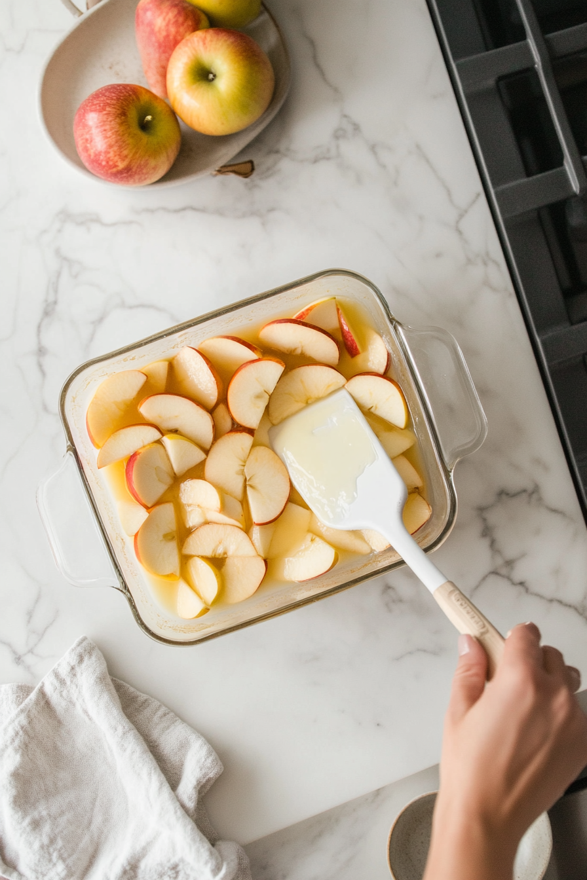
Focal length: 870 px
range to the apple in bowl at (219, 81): 58 centimetres
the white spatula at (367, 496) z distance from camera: 59 centimetres
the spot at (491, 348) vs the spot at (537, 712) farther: the spot at (491, 348)
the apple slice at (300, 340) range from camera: 61 centimetres
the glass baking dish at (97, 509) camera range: 61 centimetres
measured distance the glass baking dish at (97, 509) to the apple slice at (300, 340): 18 centimetres
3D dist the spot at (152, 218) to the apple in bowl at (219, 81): 12 centimetres
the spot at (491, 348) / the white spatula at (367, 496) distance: 16 centimetres
